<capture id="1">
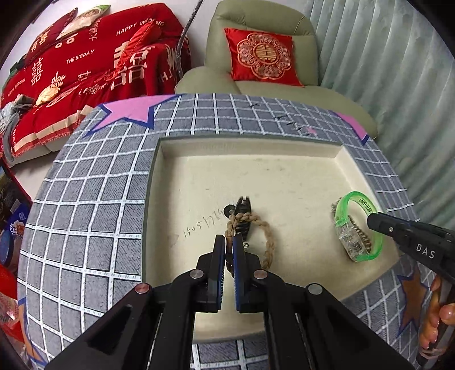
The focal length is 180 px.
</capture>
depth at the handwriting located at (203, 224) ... 173 mm
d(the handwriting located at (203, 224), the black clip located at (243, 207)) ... 44 mm
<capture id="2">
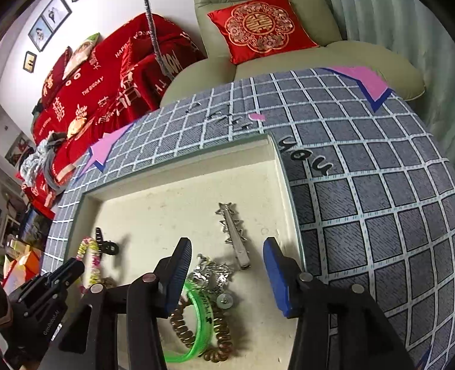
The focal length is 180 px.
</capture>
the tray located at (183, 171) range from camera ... 196 mm
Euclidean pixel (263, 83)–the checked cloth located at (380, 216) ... 271 mm
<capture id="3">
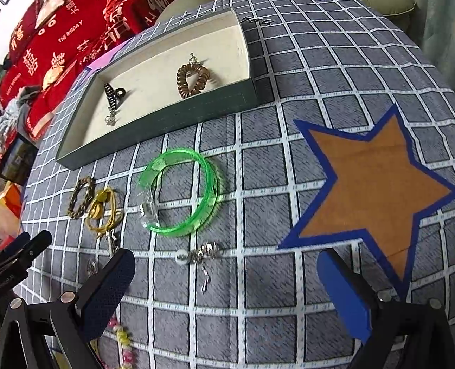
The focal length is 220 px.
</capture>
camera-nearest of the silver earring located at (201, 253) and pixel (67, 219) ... the silver earring located at (201, 253)
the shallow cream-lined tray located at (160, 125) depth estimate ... 208 mm
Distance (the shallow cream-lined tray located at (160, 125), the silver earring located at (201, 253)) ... 133 mm
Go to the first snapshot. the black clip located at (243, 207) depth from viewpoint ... 169 mm
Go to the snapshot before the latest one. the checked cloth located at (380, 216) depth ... 116 mm
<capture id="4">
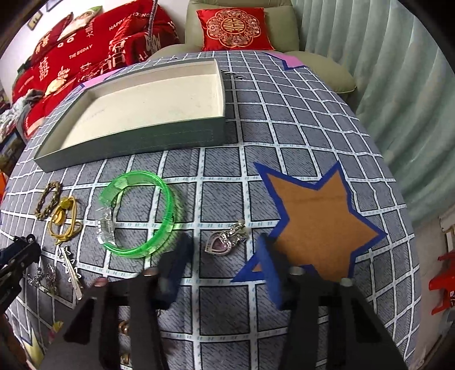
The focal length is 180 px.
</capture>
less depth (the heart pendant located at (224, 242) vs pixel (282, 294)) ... pixel (282, 294)
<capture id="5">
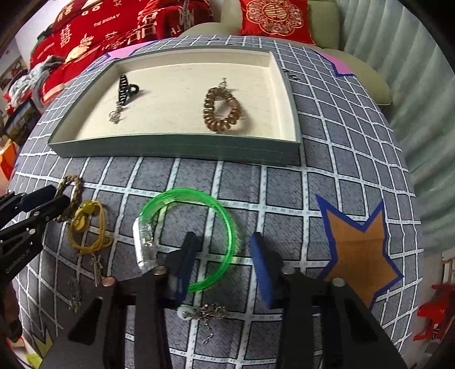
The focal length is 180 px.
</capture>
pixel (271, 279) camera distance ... 74 mm
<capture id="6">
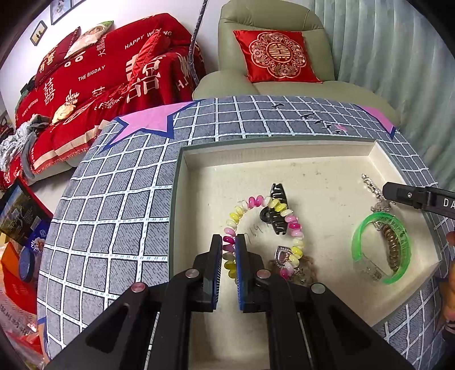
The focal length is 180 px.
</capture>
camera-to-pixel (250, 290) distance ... 70 mm
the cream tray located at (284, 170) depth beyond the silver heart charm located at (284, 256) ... 72 mm
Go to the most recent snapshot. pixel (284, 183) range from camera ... 190 mm
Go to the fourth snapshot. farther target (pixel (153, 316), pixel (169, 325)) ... pixel (169, 325)
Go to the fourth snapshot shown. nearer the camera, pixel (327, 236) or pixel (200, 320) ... pixel (200, 320)
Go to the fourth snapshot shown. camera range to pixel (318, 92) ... 258 mm
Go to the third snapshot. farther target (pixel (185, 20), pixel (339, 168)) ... pixel (185, 20)
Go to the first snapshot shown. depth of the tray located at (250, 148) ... 232 mm
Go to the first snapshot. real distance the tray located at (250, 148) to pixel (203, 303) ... 205 mm
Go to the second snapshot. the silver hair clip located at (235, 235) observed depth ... 144 mm
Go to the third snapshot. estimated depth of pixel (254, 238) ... 147 mm
